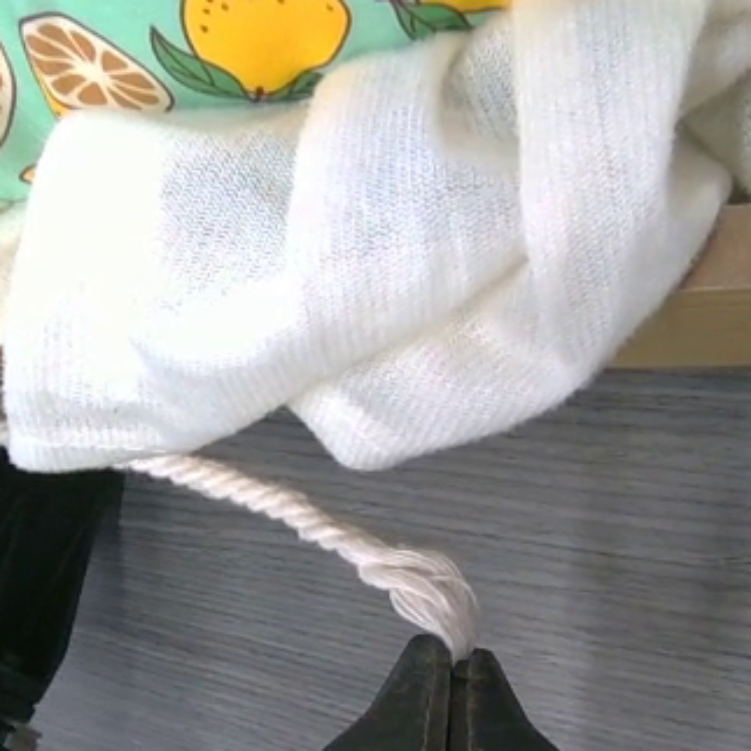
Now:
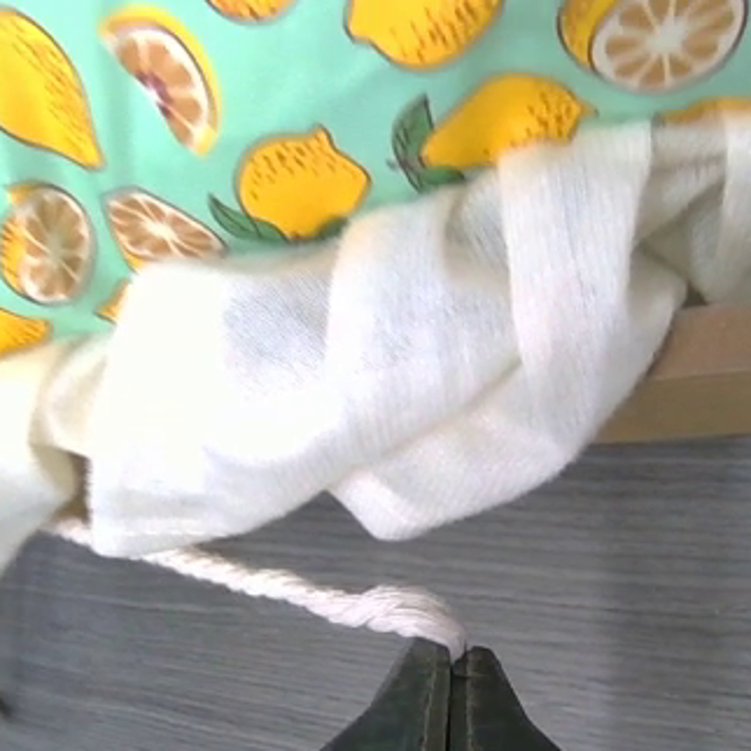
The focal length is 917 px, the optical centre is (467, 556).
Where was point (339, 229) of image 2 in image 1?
[312, 85]
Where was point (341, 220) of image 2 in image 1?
[315, 73]
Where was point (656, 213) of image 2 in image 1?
[708, 78]
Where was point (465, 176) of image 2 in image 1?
[469, 21]
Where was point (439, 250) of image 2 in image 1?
[432, 112]
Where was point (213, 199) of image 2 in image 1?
[155, 32]
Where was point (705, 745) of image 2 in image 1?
[698, 706]
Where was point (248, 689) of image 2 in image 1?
[206, 616]
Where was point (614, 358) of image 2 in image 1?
[644, 259]
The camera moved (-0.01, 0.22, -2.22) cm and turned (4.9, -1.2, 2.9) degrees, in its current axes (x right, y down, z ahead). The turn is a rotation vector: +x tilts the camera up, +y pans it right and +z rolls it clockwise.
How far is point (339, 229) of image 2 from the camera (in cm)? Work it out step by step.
In image 1: (312, 85)
Lens distortion: small
Without the rotation = (312, 85) rotated by (-4.9, 1.2, -2.9) degrees = (317, 189)
Disparity in y = 189 - 229 = -40 px
Pixels from centre = 189 - 556 = -367 px
Depth = (focal length · move down - pixels from centre · move ahead) / disparity = (917 · 0.22 - (-367) · (-2.22)) / (-40) = (201.74 - 814.74) / (-40) = -613 / (-40) = 15.3 cm
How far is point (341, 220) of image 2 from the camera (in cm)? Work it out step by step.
In image 1: (315, 73)
Lens distortion: small
Without the rotation = (315, 73) rotated by (-4.9, 1.2, -2.9) degrees = (319, 178)
Disparity in y = 178 - 220 = -42 px
Pixels from centre = 178 - 556 = -378 px
Depth = (focal length · move down - pixels from centre · move ahead) / disparity = (917 · 0.22 - (-378) · (-2.22)) / (-42) = (201.74 - 839.16) / (-42) = -637.42 / (-42) = 15.2 cm
